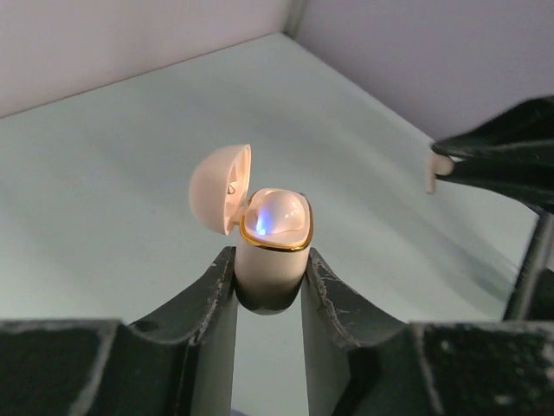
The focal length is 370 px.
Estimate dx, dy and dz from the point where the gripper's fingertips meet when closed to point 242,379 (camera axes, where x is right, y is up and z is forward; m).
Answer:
(-0.035, -0.162, 0.245)

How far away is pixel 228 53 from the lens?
783 millimetres

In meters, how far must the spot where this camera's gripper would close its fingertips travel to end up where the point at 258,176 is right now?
0.44

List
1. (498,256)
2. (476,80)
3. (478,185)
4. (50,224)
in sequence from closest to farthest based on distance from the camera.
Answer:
1. (478,185)
2. (50,224)
3. (498,256)
4. (476,80)

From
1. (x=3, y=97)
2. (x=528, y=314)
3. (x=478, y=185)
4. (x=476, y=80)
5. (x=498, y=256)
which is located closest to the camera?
(x=478, y=185)

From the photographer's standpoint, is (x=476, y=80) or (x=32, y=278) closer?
(x=32, y=278)

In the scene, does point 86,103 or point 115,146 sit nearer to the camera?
point 115,146

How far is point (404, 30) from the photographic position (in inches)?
31.05

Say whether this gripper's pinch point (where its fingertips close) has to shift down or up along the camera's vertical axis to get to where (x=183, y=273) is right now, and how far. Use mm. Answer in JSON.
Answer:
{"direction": "down", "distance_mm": 60}

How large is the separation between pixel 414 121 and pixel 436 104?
0.07 m

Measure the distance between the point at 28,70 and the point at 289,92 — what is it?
448 mm

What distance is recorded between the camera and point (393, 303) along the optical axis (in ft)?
1.68

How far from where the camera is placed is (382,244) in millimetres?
571

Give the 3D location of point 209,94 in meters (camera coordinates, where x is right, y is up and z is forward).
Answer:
(-0.124, 0.206, 0.677)

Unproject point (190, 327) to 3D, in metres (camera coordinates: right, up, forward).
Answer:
(-0.017, -0.023, 0.073)

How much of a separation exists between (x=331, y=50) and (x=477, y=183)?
750 mm

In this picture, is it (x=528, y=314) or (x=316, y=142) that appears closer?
(x=528, y=314)

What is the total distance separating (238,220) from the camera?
11.3 cm

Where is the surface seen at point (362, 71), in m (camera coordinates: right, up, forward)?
(0.204, 0.327, 0.889)

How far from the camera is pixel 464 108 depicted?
31.12 inches

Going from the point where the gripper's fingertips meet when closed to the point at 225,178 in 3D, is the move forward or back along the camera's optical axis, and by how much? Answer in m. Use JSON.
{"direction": "back", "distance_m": 0.042}

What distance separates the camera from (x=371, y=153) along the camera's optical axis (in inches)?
27.83

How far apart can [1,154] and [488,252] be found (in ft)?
2.45

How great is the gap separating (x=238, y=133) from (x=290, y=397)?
0.41 meters

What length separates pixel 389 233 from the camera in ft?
1.94

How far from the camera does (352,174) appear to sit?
0.65 meters

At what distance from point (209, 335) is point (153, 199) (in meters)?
0.46
